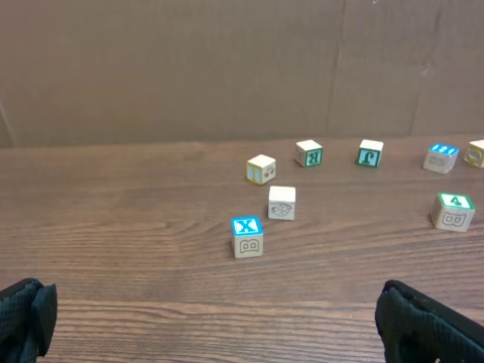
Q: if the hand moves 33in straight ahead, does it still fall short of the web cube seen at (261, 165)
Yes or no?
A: No
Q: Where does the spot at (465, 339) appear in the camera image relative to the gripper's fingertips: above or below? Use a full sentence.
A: In the camera image, the spot at (465, 339) is below the gripper's fingertips.
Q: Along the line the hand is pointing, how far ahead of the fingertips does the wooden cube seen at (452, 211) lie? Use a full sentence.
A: The approach depth from the fingertips to the wooden cube seen at (452, 211) is about 9.1in.
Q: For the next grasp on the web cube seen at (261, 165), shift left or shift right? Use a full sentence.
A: From the hand's current position, the web cube seen at (261, 165) is to the right.
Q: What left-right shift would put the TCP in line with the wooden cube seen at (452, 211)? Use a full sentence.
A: I need to move sideways to line up with the wooden cube seen at (452, 211), and the move is 10.6in to the right.
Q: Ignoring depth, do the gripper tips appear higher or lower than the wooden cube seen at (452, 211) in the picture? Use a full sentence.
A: In the picture, the gripper tips appear lower than the wooden cube seen at (452, 211).
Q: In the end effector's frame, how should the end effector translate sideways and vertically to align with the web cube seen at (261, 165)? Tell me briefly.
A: It's 3.2in to the right and 4.4in down.
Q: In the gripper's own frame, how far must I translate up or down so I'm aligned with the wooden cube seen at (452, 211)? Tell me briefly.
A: Move the gripper 4.4in down.
